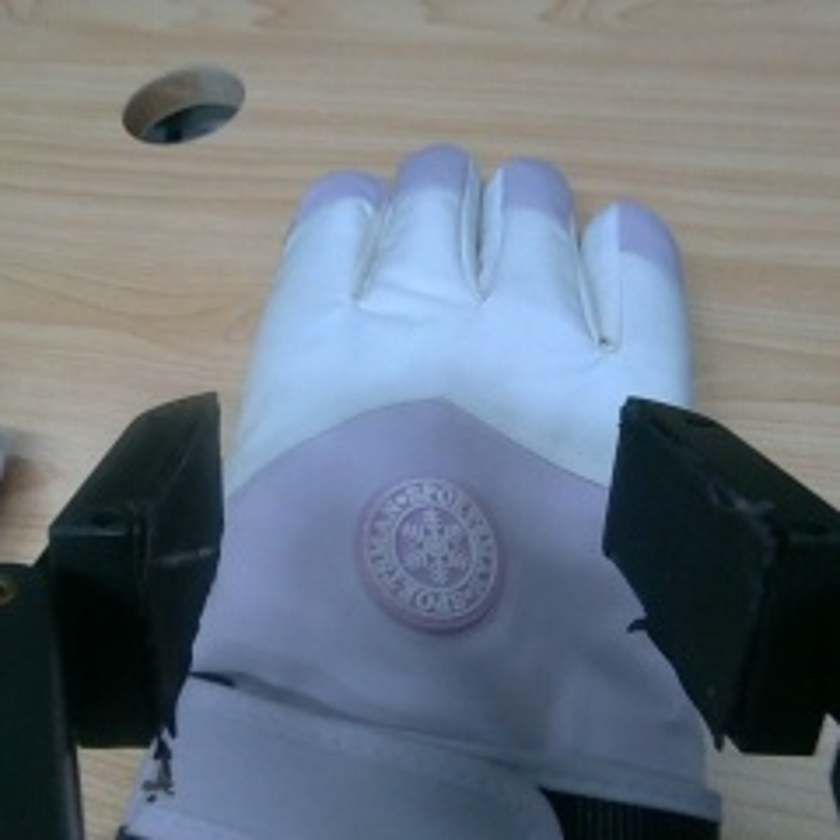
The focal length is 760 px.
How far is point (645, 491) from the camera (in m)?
0.090
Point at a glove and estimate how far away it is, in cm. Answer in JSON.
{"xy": [432, 680], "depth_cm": 13.3}
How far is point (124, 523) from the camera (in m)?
0.071
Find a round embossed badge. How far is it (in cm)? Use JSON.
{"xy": [428, 547], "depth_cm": 14.4}
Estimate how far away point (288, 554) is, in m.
0.148
